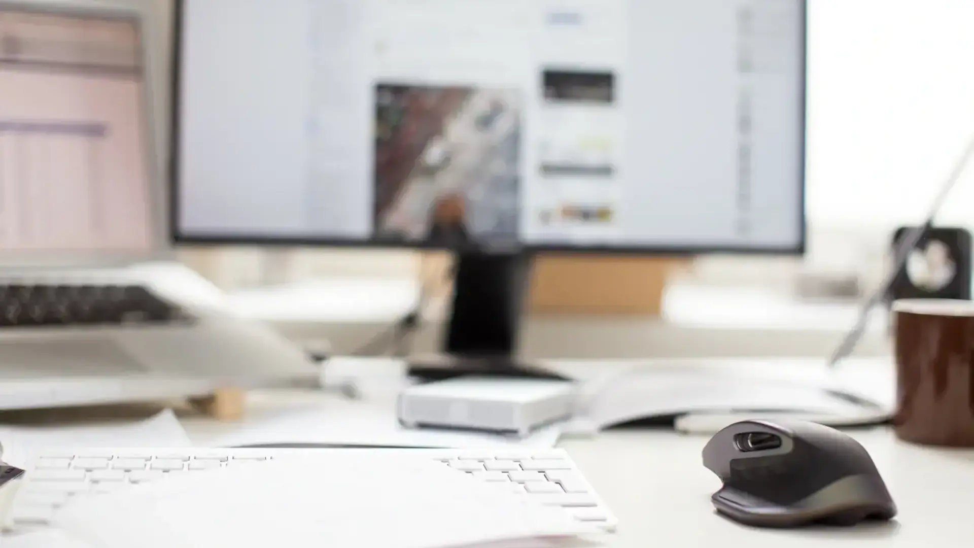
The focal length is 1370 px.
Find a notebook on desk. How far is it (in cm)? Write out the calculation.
Pixel: (737, 395)
Edge pixels: (580, 404), (892, 389)
Span in the image = √((892 − 580)² + (404 − 389)²) = 312 px
Real span ≈ 21.2 cm
Distance from the camera = focal length × real span / span in the image = 1370 × 21.2 / 312 = 93.1 cm
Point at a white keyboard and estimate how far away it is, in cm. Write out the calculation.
Pixel: (159, 463)
Edge pixels: (27, 473), (587, 483)
Span in the image = √((587 − 27)² + (483 − 473)²) = 560 px
Real span ≈ 29.0 cm
Distance from the camera = focal length × real span / span in the image = 1370 × 29.0 / 560 = 70.9 cm
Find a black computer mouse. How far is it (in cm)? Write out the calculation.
Pixel: (795, 475)
Edge pixels: (703, 459), (889, 492)
Span in the image = √((889 − 703)² + (492 − 459)²) = 189 px
Real span ≈ 9.4 cm
Distance from the camera = focal length × real span / span in the image = 1370 × 9.4 / 189 = 68.1 cm
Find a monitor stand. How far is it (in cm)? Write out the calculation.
Pixel: (484, 322)
Edge pixels: (466, 374), (503, 255)
Span in the image = √((503 − 466)² + (374 − 255)²) = 125 px
Real span ≈ 9.8 cm
Distance from the camera = focal length × real span / span in the image = 1370 × 9.8 / 125 = 107.4 cm
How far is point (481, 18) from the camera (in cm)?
101.2
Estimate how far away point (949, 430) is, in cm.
82.3
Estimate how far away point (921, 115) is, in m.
1.381
